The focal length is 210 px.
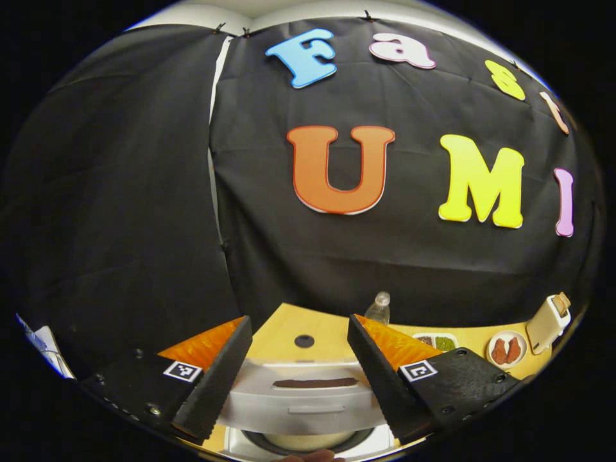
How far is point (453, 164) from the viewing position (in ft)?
1.464

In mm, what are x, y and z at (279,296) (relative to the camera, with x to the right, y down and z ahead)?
(-108, 278, 730)

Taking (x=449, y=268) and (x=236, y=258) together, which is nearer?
(x=449, y=268)

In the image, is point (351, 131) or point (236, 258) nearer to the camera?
point (351, 131)

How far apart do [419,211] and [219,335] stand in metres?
0.576

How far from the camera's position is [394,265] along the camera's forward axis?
1.910 ft

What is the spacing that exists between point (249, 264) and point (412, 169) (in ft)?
2.126

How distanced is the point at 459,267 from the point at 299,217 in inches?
21.85

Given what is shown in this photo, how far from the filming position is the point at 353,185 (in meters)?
0.560

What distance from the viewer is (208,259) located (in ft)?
2.201

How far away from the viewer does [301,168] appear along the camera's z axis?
585mm

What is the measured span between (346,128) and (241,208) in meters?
0.444

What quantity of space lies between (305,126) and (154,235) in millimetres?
587

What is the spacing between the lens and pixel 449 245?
0.517 metres

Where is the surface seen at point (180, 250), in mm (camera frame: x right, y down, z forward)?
(-416, 70, 574)

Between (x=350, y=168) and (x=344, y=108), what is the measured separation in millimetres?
215

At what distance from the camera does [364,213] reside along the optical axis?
0.567m

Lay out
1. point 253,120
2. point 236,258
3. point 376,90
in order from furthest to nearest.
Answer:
1. point 236,258
2. point 253,120
3. point 376,90

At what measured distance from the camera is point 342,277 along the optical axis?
63.8cm

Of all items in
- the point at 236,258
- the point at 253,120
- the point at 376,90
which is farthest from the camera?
the point at 236,258

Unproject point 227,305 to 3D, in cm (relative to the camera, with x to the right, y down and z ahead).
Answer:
(-34.1, 35.4, 76.6)

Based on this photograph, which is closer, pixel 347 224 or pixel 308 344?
pixel 308 344

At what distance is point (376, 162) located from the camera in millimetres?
519
